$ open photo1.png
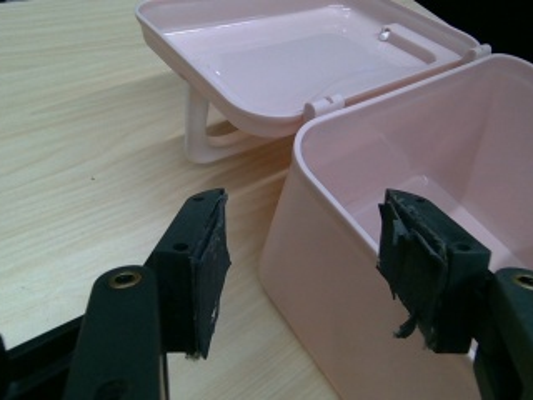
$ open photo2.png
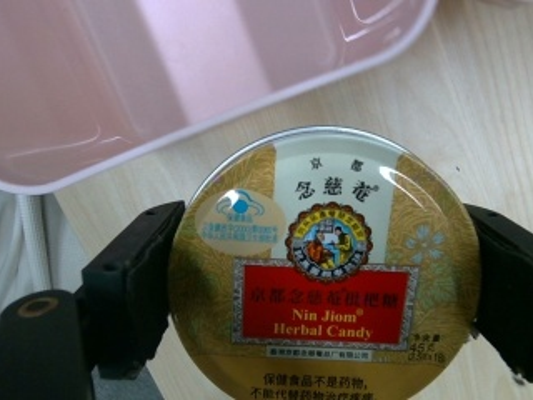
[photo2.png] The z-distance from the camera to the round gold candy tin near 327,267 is seven centimetres.
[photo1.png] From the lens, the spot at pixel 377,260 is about thirteen centimetres away.
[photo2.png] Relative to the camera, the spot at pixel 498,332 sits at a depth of seven centimetres.
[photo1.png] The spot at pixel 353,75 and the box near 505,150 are fourteen centimetres apart.
